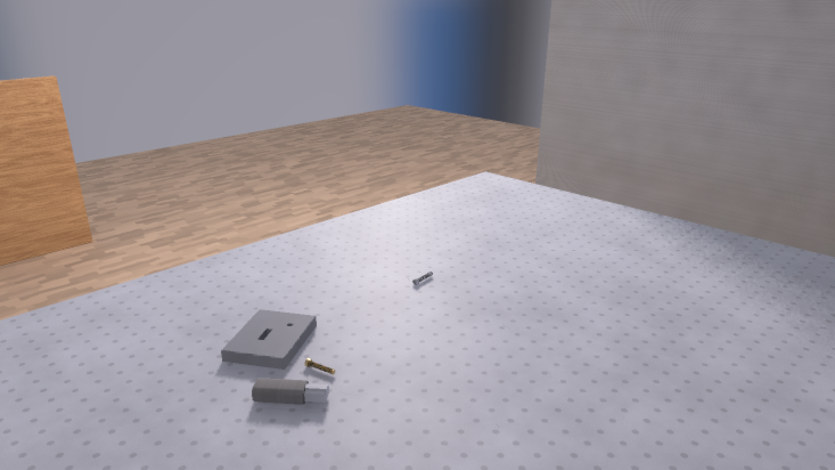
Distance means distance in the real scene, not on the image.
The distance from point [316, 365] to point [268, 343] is 0.045 m.
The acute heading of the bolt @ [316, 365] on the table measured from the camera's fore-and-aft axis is 60°.
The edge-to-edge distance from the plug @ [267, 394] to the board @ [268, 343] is 0.026 m.
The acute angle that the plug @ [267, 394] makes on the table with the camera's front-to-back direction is 86°.
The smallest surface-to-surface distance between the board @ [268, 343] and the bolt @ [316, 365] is 0.013 m.
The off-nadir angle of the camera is 69°.
